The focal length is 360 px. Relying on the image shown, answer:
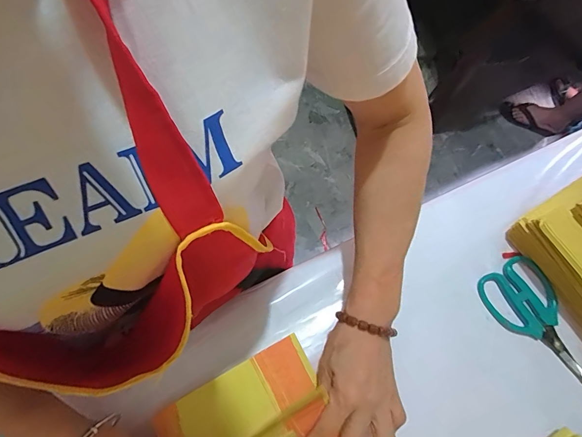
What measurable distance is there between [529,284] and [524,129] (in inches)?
60.07

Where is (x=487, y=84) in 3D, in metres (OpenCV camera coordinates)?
(0.948, -0.647, 1.705)

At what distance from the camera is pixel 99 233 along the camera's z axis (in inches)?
6.35

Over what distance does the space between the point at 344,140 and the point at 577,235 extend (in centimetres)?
122.3

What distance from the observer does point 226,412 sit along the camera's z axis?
344mm

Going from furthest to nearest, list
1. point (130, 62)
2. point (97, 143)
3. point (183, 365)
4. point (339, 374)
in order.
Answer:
point (183, 365), point (339, 374), point (97, 143), point (130, 62)

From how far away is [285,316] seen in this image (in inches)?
15.83

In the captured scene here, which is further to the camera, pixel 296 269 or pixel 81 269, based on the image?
pixel 296 269

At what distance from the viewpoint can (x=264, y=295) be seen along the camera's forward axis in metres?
0.410

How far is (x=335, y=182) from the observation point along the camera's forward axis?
58.28 inches

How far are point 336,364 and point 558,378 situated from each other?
10.51 inches

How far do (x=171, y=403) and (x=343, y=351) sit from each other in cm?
18.2

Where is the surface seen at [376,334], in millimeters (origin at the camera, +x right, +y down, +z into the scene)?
(78, 105, 320)

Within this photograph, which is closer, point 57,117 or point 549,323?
point 57,117

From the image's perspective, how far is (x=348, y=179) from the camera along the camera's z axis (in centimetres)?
147.6

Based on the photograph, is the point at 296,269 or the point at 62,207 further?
the point at 296,269

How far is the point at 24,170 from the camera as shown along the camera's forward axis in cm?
14.6

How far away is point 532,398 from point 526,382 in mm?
17

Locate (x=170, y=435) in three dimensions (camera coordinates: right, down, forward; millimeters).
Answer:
(-113, 204, 336)

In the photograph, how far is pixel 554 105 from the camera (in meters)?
1.707

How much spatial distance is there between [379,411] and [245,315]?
0.171 m

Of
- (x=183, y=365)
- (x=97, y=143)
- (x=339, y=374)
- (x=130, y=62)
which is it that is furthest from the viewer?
(x=183, y=365)

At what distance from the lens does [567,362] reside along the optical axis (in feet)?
1.293
